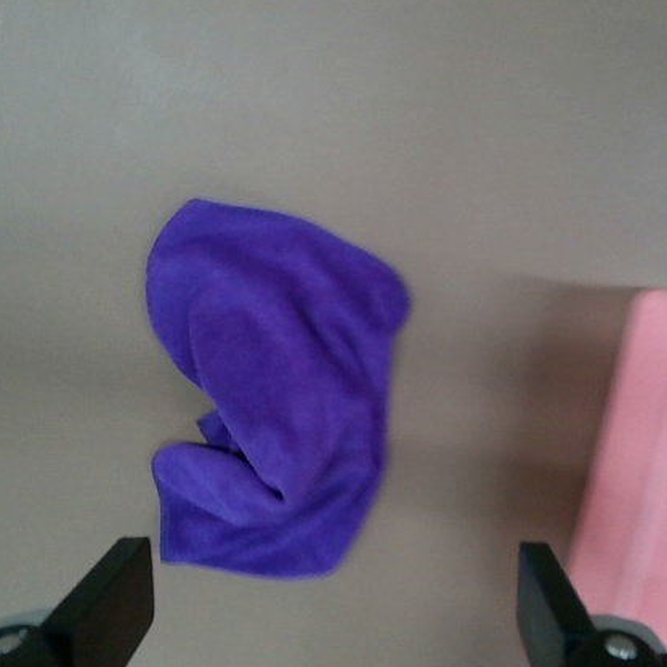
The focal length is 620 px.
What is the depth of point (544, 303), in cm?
38.6
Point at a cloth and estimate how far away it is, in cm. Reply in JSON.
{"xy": [276, 316], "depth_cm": 36.5}
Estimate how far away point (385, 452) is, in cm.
41.0
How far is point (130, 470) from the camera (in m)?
0.416
